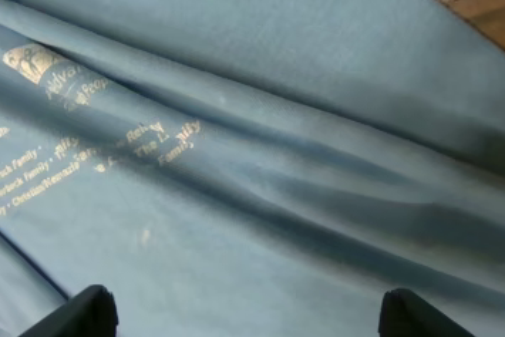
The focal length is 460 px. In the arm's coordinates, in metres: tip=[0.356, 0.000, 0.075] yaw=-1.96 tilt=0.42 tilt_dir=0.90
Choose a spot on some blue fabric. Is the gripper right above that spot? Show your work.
Blue fabric: pixel (138, 100)
Spot straight below the gripper: (337, 173)
Offset right in the picture ~ -0.087 m
Offset up in the picture ~ 0.018 m
Picture right, in the arm's axes = (cos(yaw), sin(yaw)) = (cos(-1.96), sin(-1.96)) = (-0.379, -0.925)
Picture up, in the arm's axes = (-sin(yaw), cos(yaw)) = (0.925, -0.379)
Move = offset right * picture right + offset up * picture up = -0.087 * (-0.379, -0.925) + 0.018 * (0.925, -0.379) = (0.050, 0.074) m
New position = tip + move = (0.356, 0.000) + (0.050, 0.074) = (0.406, 0.074) m
Distance to move = sqrt(0.050**2 + 0.074**2) = 0.089 m
Lined up (within 0.02 m)? 0.089 >= 0.02, so no
